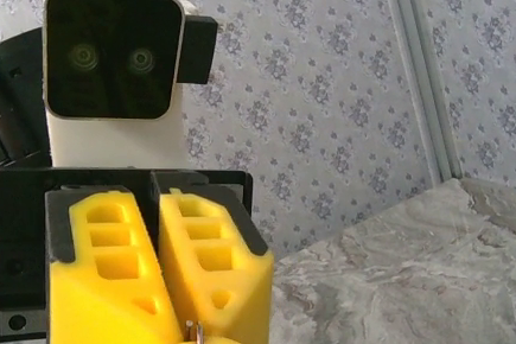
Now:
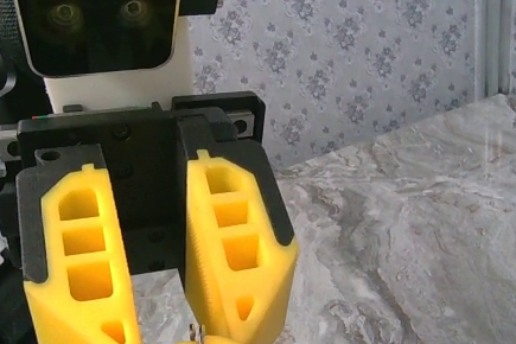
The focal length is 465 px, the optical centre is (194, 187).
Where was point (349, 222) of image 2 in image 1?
[324, 316]
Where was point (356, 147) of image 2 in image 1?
[326, 242]
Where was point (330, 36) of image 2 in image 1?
[286, 141]
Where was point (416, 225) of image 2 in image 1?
[388, 313]
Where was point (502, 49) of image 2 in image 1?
[446, 138]
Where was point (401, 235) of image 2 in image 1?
[375, 324]
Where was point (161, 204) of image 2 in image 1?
hidden
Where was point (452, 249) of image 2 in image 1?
[424, 333]
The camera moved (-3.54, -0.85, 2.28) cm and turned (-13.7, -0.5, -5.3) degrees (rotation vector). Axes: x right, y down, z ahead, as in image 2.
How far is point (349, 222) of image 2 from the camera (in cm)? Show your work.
Match in image 1: (324, 316)
Lens distortion: small
Without the rotation = (324, 316) rotated by (13.7, 0.5, 5.3) degrees = (316, 213)
Shift in x = 316 - 349 = -33 px
Pixels from centre = 316 - 194 = 122 px
Depth = (focal length × move right - pixels from centre × move ahead) / shift = (465 × (-3.54) - 122 × 2.28) / (-33) = (-1646.1 - 278.16) / (-33) = -1924.26 / (-33) = 58.3 cm
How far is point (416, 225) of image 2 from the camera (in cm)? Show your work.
Match in image 1: (388, 313)
Lens distortion: small
Without the rotation = (388, 313) rotated by (13.7, 0.5, 5.3) degrees = (378, 216)
Shift in x = 378 - 416 = -38 px
Pixels from centre = 378 - 194 = 184 px
Depth = (focal length × move right - pixels from centre × move ahead) / shift = (465 × (-3.54) - 184 × 2.28) / (-38) = (-1646.1 - 419.52) / (-38) = -2065.62 / (-38) = 54.4 cm
